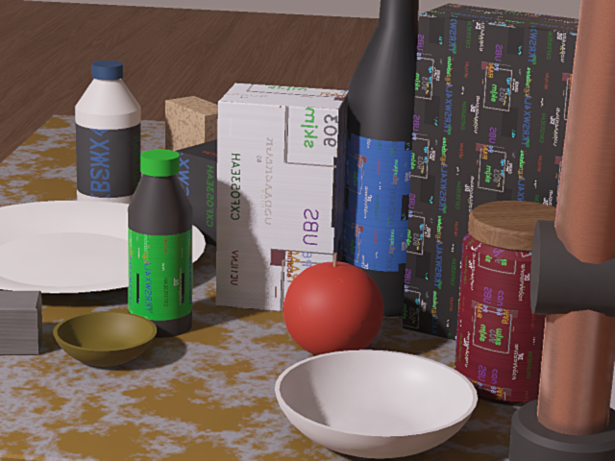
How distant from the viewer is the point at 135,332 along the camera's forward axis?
3.843 ft

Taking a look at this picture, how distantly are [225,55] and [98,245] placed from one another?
375.5cm

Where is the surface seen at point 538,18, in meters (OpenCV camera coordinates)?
(0.174, -0.159, 1.137)

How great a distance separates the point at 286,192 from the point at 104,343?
0.623ft

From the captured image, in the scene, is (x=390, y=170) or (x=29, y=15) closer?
(x=390, y=170)

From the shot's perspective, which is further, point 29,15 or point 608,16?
point 29,15

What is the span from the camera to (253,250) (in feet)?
4.065

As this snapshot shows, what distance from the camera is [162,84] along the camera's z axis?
4670 millimetres

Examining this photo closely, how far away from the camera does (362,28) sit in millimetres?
5592

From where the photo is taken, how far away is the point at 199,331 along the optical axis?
1207 millimetres

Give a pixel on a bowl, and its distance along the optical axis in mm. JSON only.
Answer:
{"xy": [105, 337], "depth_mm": 1175}

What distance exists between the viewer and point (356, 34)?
18.005ft

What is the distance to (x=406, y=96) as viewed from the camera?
3.903ft

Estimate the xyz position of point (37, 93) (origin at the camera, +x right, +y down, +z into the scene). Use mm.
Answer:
(-803, -408, 4508)

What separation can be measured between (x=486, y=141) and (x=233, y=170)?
21.0cm

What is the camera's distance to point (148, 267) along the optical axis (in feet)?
3.854

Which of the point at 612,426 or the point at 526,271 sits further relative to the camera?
the point at 526,271

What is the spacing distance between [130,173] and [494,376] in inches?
20.78
